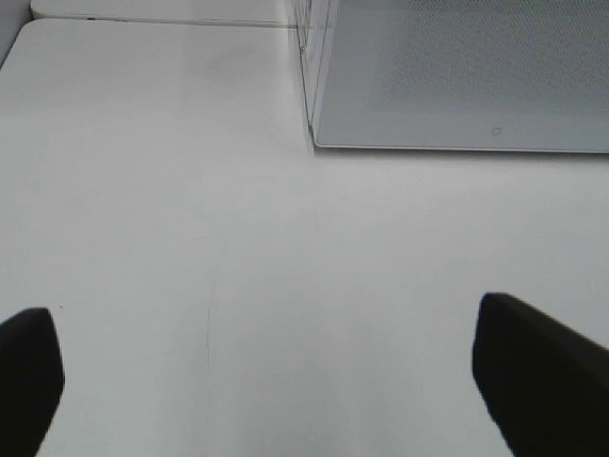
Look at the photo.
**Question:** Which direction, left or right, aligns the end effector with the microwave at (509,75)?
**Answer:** That's right.

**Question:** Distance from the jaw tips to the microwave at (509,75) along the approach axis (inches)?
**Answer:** It's 15.0 in.

